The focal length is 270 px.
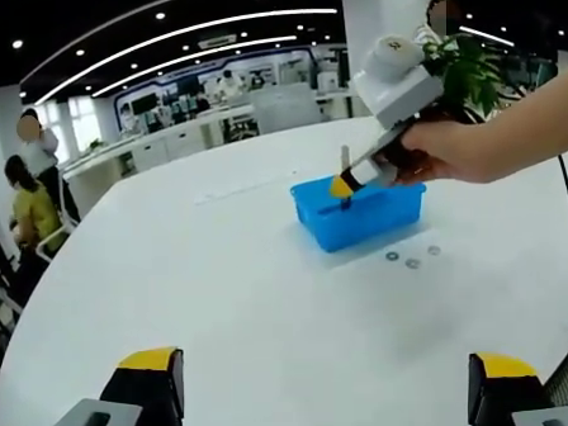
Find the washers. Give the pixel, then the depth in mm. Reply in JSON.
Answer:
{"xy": [413, 263], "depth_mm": 282}

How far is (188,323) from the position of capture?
0.887 ft

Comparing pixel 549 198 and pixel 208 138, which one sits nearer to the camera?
pixel 549 198

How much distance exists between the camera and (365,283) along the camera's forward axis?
0.273 meters

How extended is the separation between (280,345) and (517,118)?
0.912 ft

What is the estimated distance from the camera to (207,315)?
0.279 metres

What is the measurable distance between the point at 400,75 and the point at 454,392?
0.266 m

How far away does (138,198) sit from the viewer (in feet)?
2.370

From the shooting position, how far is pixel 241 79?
481.4 cm

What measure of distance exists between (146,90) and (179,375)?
230.90 inches

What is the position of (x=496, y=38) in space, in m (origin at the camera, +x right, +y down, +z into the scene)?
(3.750, -3.410, 2.982)

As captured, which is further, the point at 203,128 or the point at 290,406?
the point at 203,128

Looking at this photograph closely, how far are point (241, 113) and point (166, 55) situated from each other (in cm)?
332.3

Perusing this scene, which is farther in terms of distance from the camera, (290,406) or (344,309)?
(344,309)

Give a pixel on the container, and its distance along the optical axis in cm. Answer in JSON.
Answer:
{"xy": [358, 216], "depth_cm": 31.5}

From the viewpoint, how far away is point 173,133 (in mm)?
2413

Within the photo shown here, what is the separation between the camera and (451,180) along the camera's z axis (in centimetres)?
44.9

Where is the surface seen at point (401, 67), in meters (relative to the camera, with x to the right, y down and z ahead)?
(0.093, -0.124, 0.184)

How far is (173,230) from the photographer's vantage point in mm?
484
